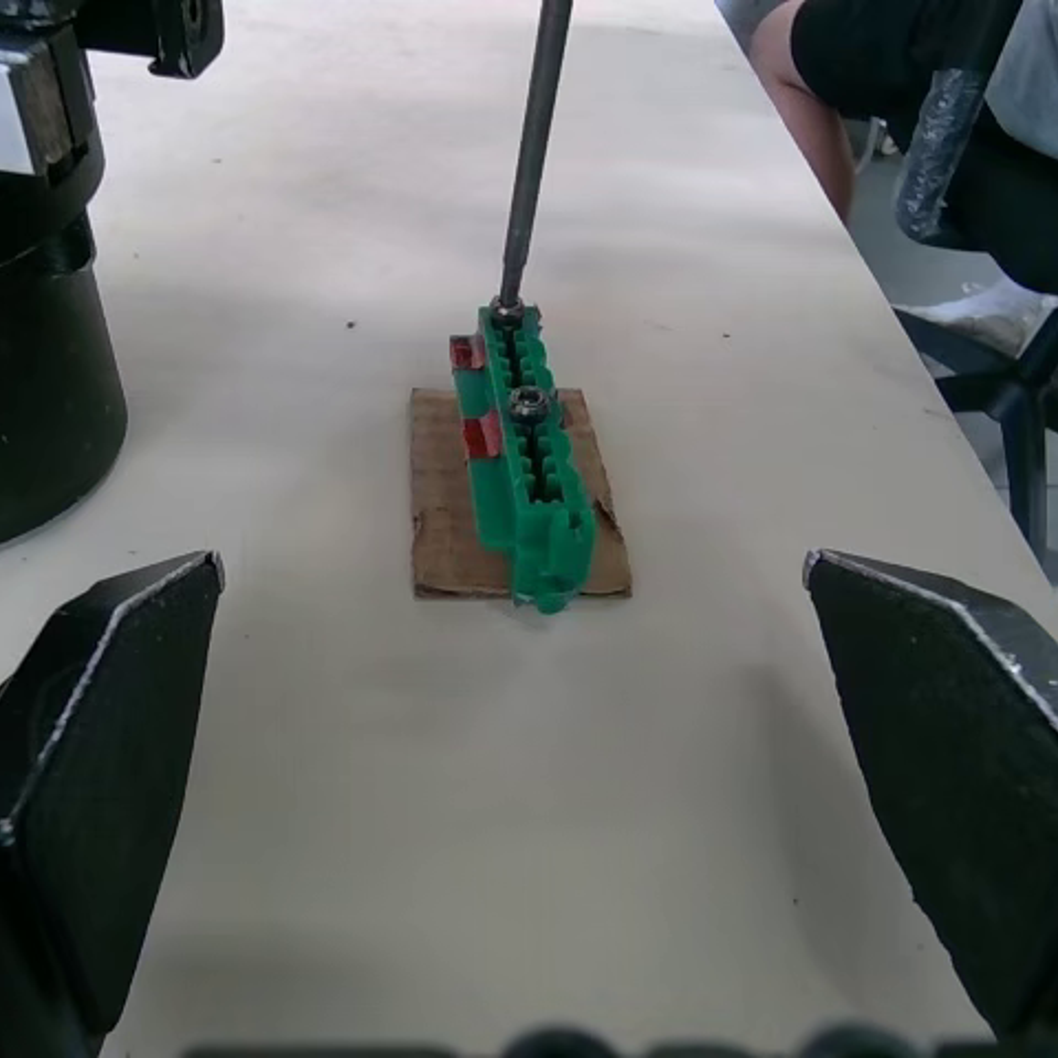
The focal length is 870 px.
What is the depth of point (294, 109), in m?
0.208
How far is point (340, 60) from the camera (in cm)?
23.1
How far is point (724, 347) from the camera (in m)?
0.153
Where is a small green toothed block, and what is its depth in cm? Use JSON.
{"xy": [534, 519], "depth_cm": 10.1}
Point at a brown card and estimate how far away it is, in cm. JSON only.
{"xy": [452, 567], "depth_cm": 11.2}
